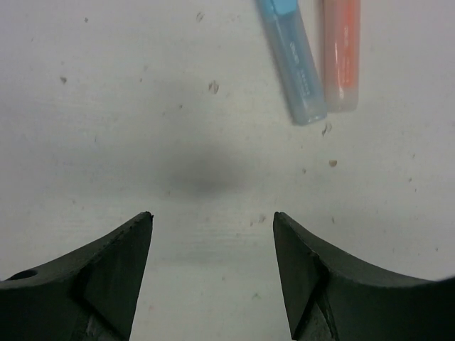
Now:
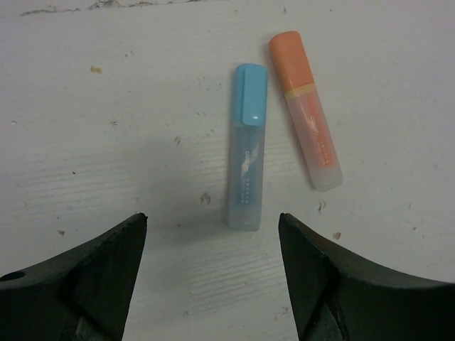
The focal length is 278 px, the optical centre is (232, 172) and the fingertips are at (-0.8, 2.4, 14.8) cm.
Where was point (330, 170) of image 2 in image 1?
[348, 91]
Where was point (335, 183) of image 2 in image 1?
[348, 106]
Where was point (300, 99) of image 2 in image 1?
[340, 2]
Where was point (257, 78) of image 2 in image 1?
out of view
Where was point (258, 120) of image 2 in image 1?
[292, 5]
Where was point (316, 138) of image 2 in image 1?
[343, 52]
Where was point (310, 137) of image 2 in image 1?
[337, 50]
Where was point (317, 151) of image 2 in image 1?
[340, 68]
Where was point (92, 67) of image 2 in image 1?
out of view
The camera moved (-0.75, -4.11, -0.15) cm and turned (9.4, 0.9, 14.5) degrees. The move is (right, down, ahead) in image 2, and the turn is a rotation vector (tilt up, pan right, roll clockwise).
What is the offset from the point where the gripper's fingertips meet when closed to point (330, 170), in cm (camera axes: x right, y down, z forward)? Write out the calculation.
Same point in image 1: (348, 91)
Lens distortion: small
Without the rotation = (348, 91) rotated by (-9.4, -0.9, -14.5) degrees = (321, 114)
Parallax in y = 114 − 170 = -56 px
Pixels from centre = 114 − 172 = -58 px
Depth = (focal length × move down − pixels from centre × move ahead) / parallax = (278 × (-4.11) − (-58) × (-0.15)) / (-56) = (-1142.58 − 8.7) / (-56) = -1151.28 / (-56) = 20.6 cm
Right of the camera = (x − centre x) × depth / focal length = (330 − 232) × 20.6 / 278 = 7.3 cm
Down from the camera = (y − centre y) × depth / focal length = (170 − 172) × 20.6 / 278 = -0.1 cm
Offset = (right, down, depth) − fingertips = (7.3, -0.1, 20.6) − (-0.8, 2.4, 14.8) = (8.1, -2.5, 5.8) cm
Between the fingers? no
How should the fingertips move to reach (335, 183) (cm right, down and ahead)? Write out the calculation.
Same point in image 1: (348, 106)
Lens distortion: small
Without the rotation = (348, 106) rotated by (-9.4, -0.9, -14.5) degrees = (326, 127)
Parallax in y = 127 − 183 = -56 px
Pixels from centre = 127 − 172 = -45 px
Depth = (focal length × move down − pixels from centre × move ahead) / parallax = (278 × (-4.11) − (-45) × (-0.15)) / (-56) = (-1142.58 − 6.75) / (-56) = -1149.33 / (-56) = 20.5 cm
Right of the camera = (x − centre x) × depth / focal length = (335 − 232) × 20.5 / 278 = 7.6 cm
Down from the camera = (y − centre y) × depth / focal length = (183 − 172) × 20.5 / 278 = 0.8 cm
Offset = (right, down, depth) − fingertips = (7.6, 0.8, 20.5) − (-0.8, 2.4, 14.8) = (8.4, -1.6, 5.7) cm
Between the fingers? no
